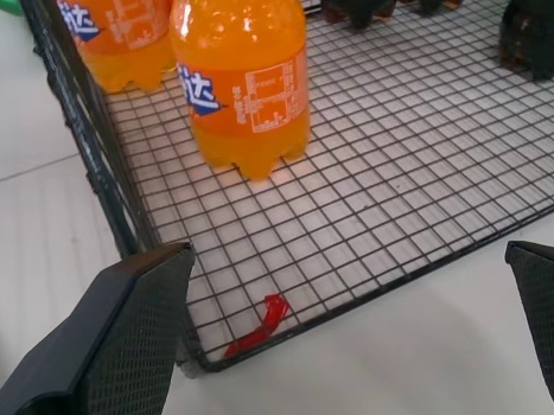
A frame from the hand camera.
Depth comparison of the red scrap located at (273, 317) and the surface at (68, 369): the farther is the red scrap located at (273, 317).
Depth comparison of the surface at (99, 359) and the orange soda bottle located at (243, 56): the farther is the orange soda bottle located at (243, 56).
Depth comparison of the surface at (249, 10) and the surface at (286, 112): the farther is the surface at (286, 112).
